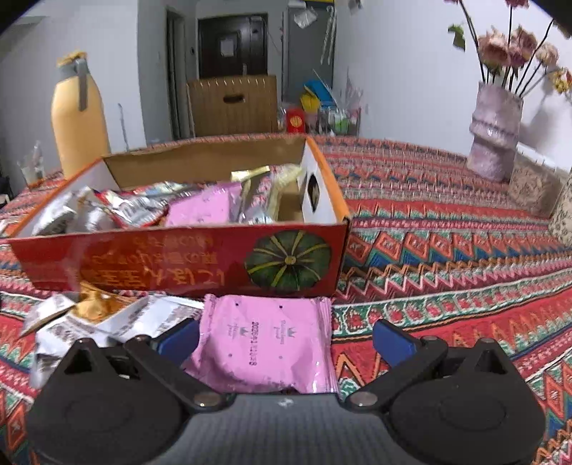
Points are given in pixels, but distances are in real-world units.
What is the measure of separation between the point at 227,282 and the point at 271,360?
0.071 metres

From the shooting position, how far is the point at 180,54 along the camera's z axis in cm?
275.5

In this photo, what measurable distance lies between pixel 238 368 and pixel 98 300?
0.117m

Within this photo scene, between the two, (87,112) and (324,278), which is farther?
(87,112)

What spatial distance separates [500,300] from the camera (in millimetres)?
198

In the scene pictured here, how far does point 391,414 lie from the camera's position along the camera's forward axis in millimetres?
49

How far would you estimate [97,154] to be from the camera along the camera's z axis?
47.3cm

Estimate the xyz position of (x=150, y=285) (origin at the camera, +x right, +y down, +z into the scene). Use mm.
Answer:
(-109, 22, 191)

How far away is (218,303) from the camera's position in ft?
0.570

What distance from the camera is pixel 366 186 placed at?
1.248ft

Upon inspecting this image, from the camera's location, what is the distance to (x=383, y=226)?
291 mm

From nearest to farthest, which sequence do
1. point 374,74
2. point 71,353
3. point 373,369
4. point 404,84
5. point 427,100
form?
point 71,353
point 373,369
point 427,100
point 404,84
point 374,74

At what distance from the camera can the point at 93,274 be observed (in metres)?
0.180

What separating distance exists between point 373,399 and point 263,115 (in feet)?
3.949

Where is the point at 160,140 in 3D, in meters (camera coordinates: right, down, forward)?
(-1.511, -1.410, 2.704)

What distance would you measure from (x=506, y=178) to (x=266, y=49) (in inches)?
180.83

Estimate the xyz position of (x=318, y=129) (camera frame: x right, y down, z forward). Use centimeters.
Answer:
(25.6, -104.8, 198.2)

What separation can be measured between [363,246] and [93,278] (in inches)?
10.09

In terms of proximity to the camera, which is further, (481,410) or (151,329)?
(151,329)

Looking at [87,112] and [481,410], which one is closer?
[481,410]

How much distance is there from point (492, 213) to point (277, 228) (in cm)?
40.1

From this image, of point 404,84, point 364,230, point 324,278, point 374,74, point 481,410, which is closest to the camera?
point 481,410

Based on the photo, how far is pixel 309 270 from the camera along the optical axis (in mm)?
186
